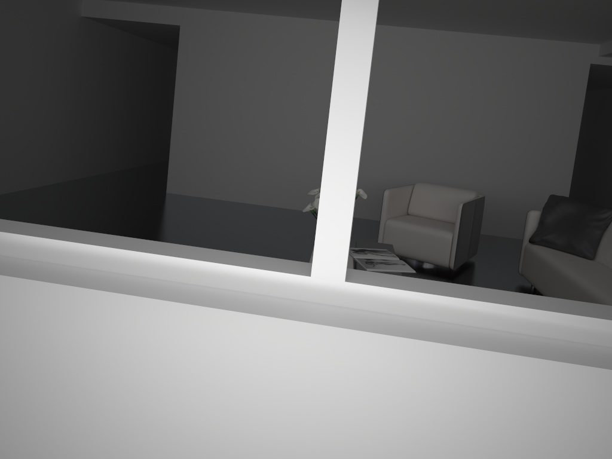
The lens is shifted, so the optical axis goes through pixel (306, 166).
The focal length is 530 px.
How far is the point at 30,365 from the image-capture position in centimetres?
169

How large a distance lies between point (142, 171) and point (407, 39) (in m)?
5.00

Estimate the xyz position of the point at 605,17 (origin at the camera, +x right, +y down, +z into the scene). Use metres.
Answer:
(2.83, -1.41, 4.98)

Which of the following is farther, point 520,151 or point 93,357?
point 520,151

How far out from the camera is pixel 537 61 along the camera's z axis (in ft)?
21.3

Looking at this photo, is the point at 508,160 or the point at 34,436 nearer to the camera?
the point at 34,436

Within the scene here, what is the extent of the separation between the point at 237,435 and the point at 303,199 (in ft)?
17.7

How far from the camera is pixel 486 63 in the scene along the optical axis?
6.56 m

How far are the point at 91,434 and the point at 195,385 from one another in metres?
0.39

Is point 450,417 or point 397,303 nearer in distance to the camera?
point 397,303

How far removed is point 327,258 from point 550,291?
343 cm

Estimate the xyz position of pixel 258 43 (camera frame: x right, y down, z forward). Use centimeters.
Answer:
(-62, -160, 689)

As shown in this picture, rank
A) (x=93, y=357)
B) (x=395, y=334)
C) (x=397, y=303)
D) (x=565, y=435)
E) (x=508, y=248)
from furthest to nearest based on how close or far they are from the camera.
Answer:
(x=508, y=248) > (x=93, y=357) > (x=565, y=435) > (x=397, y=303) > (x=395, y=334)

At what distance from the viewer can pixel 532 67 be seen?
6.49 metres

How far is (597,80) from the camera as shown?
8.09 meters

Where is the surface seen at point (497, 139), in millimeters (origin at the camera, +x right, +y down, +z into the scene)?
(2410, -337, 6622)

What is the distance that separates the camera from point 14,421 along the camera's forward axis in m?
1.72

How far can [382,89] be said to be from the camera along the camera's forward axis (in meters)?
6.74

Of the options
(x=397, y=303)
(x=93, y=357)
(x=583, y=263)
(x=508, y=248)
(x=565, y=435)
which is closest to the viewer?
(x=397, y=303)

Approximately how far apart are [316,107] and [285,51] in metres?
0.83

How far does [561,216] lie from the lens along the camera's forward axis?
178 inches

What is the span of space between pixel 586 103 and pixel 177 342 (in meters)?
10.2

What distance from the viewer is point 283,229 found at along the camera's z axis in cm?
581
